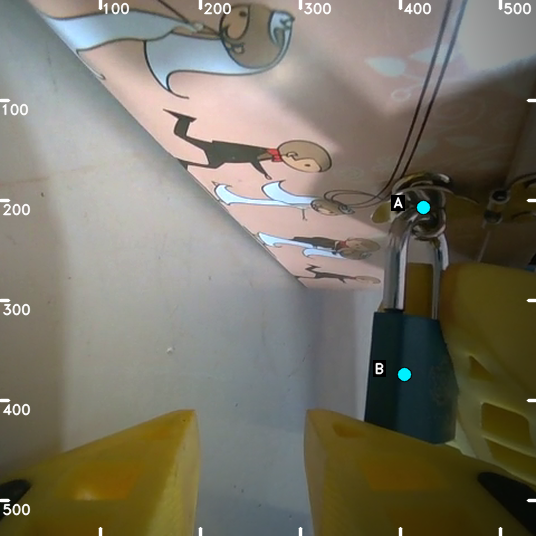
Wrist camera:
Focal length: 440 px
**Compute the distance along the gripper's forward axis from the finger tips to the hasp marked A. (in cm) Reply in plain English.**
The hasp marked A is 1.7 cm ahead.

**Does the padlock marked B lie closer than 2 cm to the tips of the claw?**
nope

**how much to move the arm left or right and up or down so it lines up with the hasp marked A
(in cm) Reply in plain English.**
Just 3.5 cm to the right and 4.4 cm up.

